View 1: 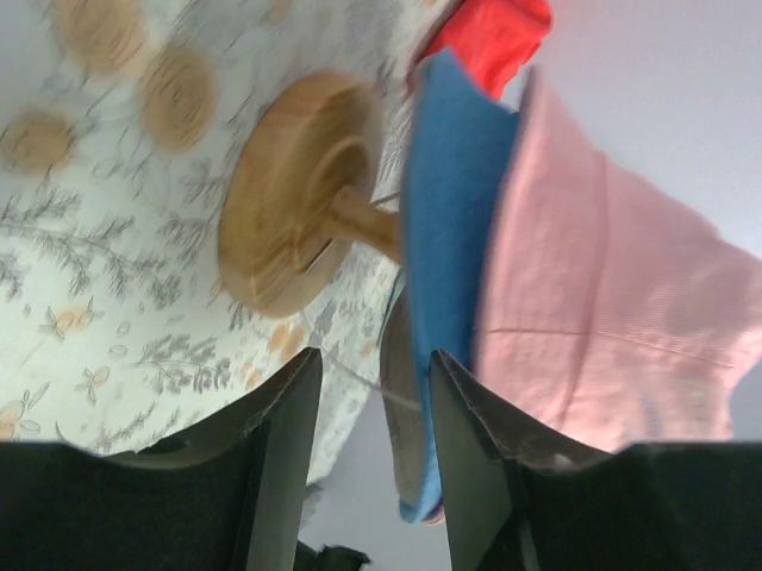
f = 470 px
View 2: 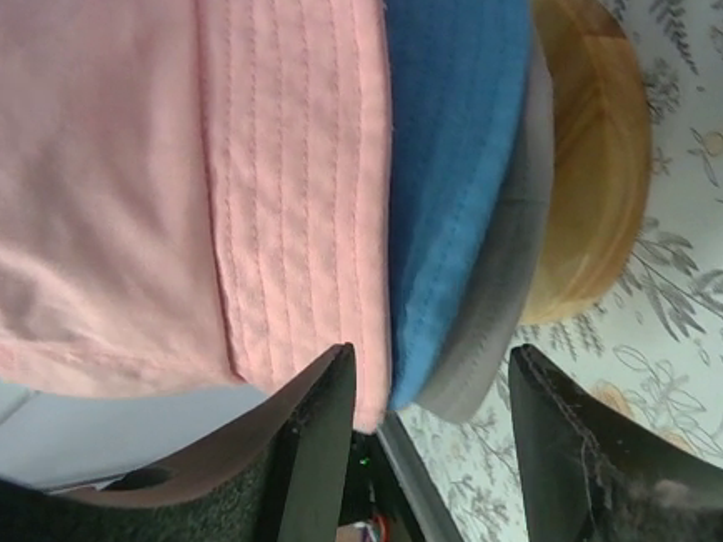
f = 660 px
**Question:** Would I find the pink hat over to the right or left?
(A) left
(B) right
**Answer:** (A)

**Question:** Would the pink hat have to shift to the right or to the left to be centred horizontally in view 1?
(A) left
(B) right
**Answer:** (A)

